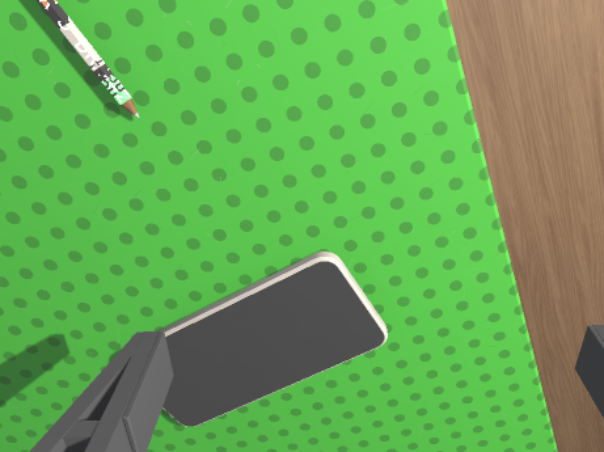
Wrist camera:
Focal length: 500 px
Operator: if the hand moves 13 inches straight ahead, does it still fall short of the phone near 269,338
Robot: no
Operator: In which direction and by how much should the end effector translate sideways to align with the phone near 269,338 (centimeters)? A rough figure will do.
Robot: 5 centimeters left
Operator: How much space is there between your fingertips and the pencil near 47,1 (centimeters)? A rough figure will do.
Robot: approximately 20 centimeters
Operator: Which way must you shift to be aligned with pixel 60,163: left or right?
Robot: left
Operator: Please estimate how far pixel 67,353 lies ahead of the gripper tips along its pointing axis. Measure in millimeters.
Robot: approximately 158 millimeters
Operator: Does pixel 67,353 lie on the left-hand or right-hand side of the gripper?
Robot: left
